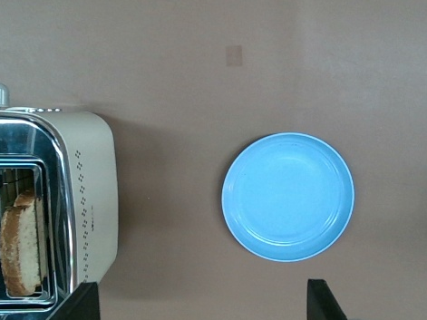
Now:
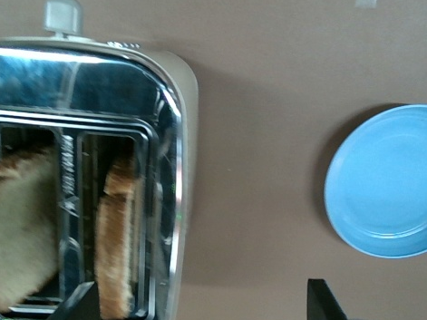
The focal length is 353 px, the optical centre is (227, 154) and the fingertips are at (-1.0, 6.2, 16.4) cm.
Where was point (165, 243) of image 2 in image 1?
[60, 242]
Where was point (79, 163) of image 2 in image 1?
out of view
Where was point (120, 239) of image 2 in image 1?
[16, 232]
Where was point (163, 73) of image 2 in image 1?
[50, 126]
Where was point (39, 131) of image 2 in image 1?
out of view
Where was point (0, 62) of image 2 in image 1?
out of view
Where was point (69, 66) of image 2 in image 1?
out of view
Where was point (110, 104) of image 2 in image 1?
[14, 148]
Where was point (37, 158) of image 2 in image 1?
out of view
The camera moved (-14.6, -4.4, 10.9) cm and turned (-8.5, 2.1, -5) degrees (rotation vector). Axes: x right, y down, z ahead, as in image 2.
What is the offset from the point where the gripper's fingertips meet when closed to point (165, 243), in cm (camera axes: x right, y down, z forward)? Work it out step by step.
Same point in image 1: (60, 242)
Lens distortion: small
With the camera's turn undone = (60, 242) rotated by (8.5, -2.1, 5) degrees = (43, 174)
Shift in x = 43 − 165 = -122 px
Pixels from centre = 43 − 227 = -184 px
Depth = (focal length × move right − pixels from centre × move ahead) / shift = (353 × (-14.6) − (-184) × 10.9) / (-122) = (-5153.8 − (-2005.6)) / (-122) = -3148.2 / (-122) = 25.8 cm
Right of the camera = (x − centre x) × depth / focal length = (165 − 227) × 25.8 / 353 = -4.5 cm
Down from the camera = (y − centre y) × depth / focal length = (243 − 154) × 25.8 / 353 = 6.5 cm
Offset = (right, down, depth) − fingertips = (-4.5, 6.5, 25.8) − (-1.0, 6.2, 16.4) = (-3.5, 0.3, 9.4) cm
If I closed now, would that point be between the fingertips? no
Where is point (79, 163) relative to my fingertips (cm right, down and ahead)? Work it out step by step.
Same point in image 1: out of view, so can't triangulate
Estimated depth ≈ 23.6 cm
Right of the camera = (x − centre x) × depth / focal length = (79 − 227) × 23.6 / 353 = -9.9 cm
Down from the camera = (y − centre y) × depth / focal length = (163 − 154) × 23.6 / 353 = 0.6 cm
Offset = (right, down, depth) − fingertips = (-9.9, 0.6, 23.6) − (-1.0, 6.2, 16.4) = (-8.9, -5.6, 7.2) cm
If I closed now, would that point be between the fingertips? no
